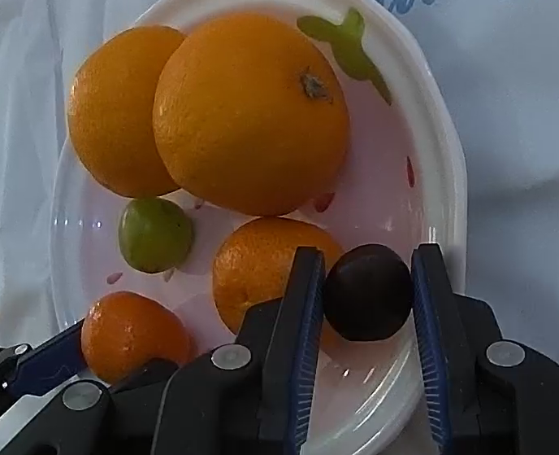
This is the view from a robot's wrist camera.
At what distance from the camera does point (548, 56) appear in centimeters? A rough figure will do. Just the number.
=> 11
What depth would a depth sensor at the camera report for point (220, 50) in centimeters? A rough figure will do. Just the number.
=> 13
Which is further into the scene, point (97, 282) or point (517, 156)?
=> point (97, 282)
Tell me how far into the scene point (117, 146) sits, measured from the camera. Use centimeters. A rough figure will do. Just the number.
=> 17
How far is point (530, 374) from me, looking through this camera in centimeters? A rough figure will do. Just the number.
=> 7
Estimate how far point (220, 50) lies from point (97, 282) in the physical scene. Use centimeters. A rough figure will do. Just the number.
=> 14
